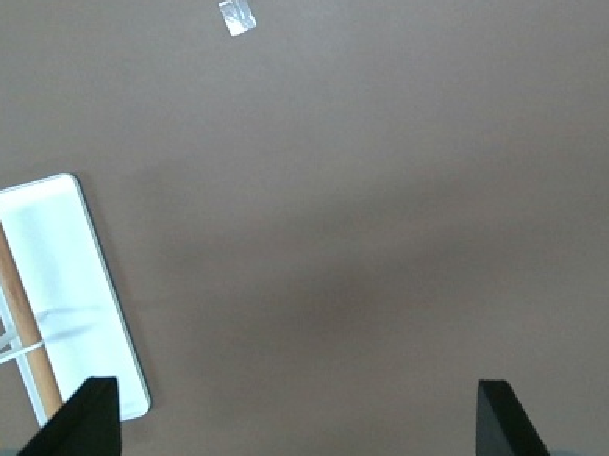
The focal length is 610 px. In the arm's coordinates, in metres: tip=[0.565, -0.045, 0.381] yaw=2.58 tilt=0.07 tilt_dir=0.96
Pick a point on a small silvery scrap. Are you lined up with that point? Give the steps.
Small silvery scrap: pixel (236, 16)
Spot straight below the gripper: (329, 166)
Error right in the picture ≈ -0.077 m
Error up in the picture ≈ 0.134 m
Picture right, in the arm's axes = (cos(yaw), sin(yaw)) = (cos(2.58), sin(2.58)) = (-0.846, 0.533)
Picture up, in the arm's axes = (-sin(yaw), cos(yaw)) = (-0.533, -0.846)
Move = error right * picture right + error up * picture up = -0.077 * (-0.846, 0.533) + 0.134 * (-0.533, -0.846) = (-0.006, -0.154) m
Target = tip + move = (0.565, -0.045) + (-0.006, -0.154) = (0.559, -0.199) m
Length of the move = sqrt((-0.006)^2 + (-0.154)^2) = 0.154 m
Lined up (within 0.02 m)? 0.154 >= 0.02, so no
